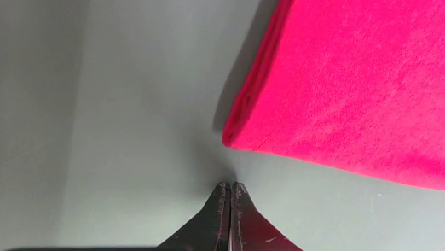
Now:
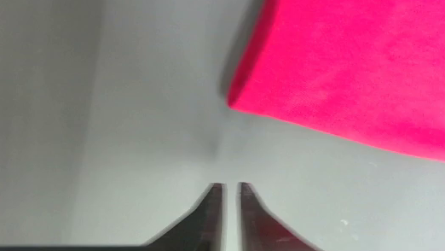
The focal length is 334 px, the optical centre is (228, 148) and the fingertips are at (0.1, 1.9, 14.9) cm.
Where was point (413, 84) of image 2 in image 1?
[423, 114]
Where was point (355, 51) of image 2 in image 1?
[364, 82]
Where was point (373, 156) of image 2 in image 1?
[377, 186]
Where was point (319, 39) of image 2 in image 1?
[325, 71]
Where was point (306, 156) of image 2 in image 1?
[307, 190]
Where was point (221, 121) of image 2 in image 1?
[216, 160]
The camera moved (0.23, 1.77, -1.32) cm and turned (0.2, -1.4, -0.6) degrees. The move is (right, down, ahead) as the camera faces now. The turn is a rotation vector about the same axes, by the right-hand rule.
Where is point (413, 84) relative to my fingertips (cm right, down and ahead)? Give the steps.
Match in image 1: (423, 114)
Lens distortion: small
With the camera's turn undone = (423, 114) rotated by (-0.2, 1.4, 0.6) degrees = (434, 117)
Shift in y = 117 - 84 = 33 px
Pixels from centre = 117 - 148 = -31 px
Depth = (focal length * move down - pixels from centre * move ahead) / shift = (334 * 1.77 - (-31) * (-1.32)) / 33 = (591.18 - 40.92) / 33 = 550.26 / 33 = 16.7 cm
Right of the camera: about 9.4 cm
Down from the camera: about -3.2 cm
From the fingertips = (right, down, depth) - fingertips = (9.4, -3.2, 16.7) - (0.1, 1.9, 14.9) = (9.3, -5.1, 1.8) cm
Between the fingers? no
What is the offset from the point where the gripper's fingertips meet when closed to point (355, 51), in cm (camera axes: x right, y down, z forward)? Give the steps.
Match in image 1: (364, 82)
Lens distortion: small
With the camera's turn undone = (364, 82) rotated by (-0.2, 1.4, 0.6) degrees = (374, 84)
Shift in y = 84 - 51 = 33 px
Pixels from centre = 84 - 148 = -64 px
Depth = (focal length * move down - pixels from centre * move ahead) / shift = (334 * 1.77 - (-64) * (-1.32)) / 33 = (591.18 - 84.48) / 33 = 506.7 / 33 = 15.4 cm
Right of the camera = (x - centre x) * depth / focal length = (355 - 228) * 15.4 / 334 = 5.9 cm
Down from the camera = (y - centre y) * depth / focal length = (51 - 148) * 15.4 / 334 = -4.5 cm
From the fingertips = (right, down, depth) - fingertips = (5.9, -4.5, 15.4) - (0.1, 1.9, 14.9) = (5.8, -6.4, 0.5) cm
Between the fingers? no
